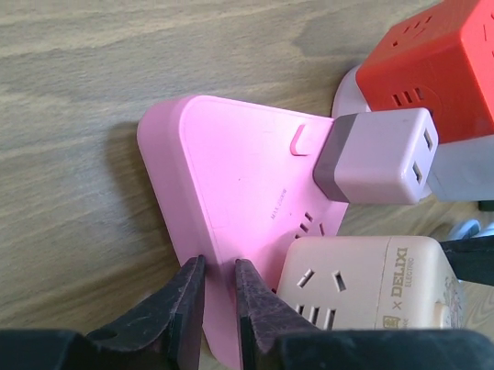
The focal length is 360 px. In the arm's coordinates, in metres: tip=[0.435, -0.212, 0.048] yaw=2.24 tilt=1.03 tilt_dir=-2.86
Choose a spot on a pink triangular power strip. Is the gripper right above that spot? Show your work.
Pink triangular power strip: at (231, 174)
Going straight down, the gripper lands at: (219, 264)
Offset right in the image ≈ 0.003 m
Offset up in the image ≈ 0.037 m
Image right, in the arm's axes = (cos(yaw), sin(yaw)) = (cos(2.24), sin(2.24)) = (-0.620, 0.784)
Image up, in the arm's axes = (-sin(yaw), cos(yaw)) = (-0.784, -0.620)
Move = offset right × image right + offset up × image up = 0.003 × (-0.620, 0.784) + 0.037 × (-0.784, -0.620) = (-0.031, -0.021) m
Goal = tip + move = (0.435, -0.212) + (-0.031, -0.021) = (0.404, -0.233) m
Distance to move = √((-0.031)² + (-0.021)²) = 0.037 m
Lined up (within 0.02 m)? 0.037 ≥ 0.02, so no
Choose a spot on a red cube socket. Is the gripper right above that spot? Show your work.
Red cube socket: at (452, 60)
Going straight down, the gripper lands at: (219, 264)
Offset right in the image ≈ 0.101 m
Offset up in the image ≈ 0.094 m
Image right, in the arm's axes = (cos(yaw), sin(yaw)) = (cos(2.24), sin(2.24)) = (-0.620, 0.784)
Image up, in the arm's axes = (-sin(yaw), cos(yaw)) = (-0.784, -0.620)
Move = offset right × image right + offset up × image up = 0.101 × (-0.620, 0.784) + 0.094 × (-0.784, -0.620) = (-0.136, 0.021) m
Goal = tip + move = (0.435, -0.212) + (-0.136, 0.021) = (0.299, -0.191) m
Distance to move = √((-0.136)² + 0.021²) = 0.138 m
Lined up (within 0.02 m)? 0.138 ≥ 0.02, so no
